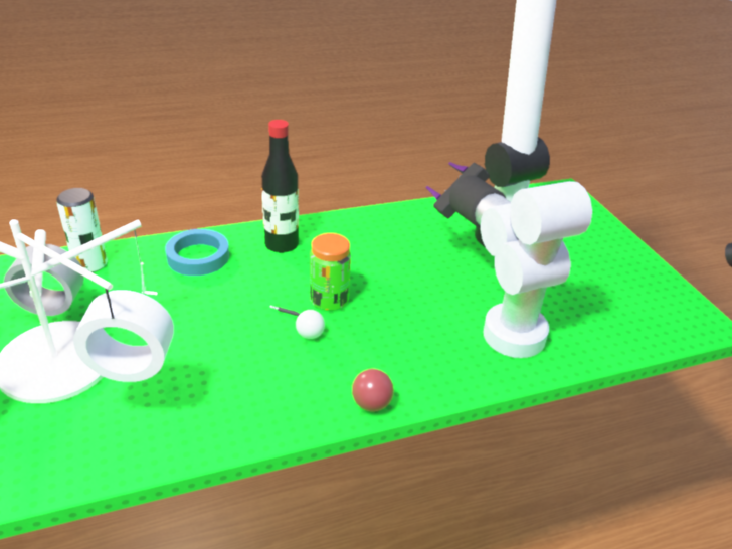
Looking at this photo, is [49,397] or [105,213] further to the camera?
[105,213]

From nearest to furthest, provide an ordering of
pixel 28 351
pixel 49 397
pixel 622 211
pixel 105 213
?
pixel 49 397, pixel 28 351, pixel 105 213, pixel 622 211

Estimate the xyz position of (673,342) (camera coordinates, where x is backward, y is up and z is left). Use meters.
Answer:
(-1.071, -0.107, -0.483)

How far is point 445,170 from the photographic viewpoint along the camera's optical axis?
292.3 centimetres

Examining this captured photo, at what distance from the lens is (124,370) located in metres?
0.840

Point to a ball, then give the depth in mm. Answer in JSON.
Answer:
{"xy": [372, 390], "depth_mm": 893}

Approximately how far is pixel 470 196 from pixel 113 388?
588mm

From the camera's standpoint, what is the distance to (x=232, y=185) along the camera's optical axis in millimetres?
2729

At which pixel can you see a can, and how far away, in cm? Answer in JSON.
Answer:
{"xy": [81, 226], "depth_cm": 107.5}

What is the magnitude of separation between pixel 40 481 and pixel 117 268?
16.28 inches

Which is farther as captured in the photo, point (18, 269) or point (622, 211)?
point (622, 211)

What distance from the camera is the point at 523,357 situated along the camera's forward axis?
1020 mm

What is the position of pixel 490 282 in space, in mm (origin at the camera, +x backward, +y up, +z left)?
(-1170, -13, -213)

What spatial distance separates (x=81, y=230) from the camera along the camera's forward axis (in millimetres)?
1079

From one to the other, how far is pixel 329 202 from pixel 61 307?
1.727 m

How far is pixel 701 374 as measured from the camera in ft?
6.607

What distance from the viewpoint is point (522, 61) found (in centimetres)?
106.5

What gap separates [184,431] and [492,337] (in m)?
0.457

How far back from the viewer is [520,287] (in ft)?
3.082
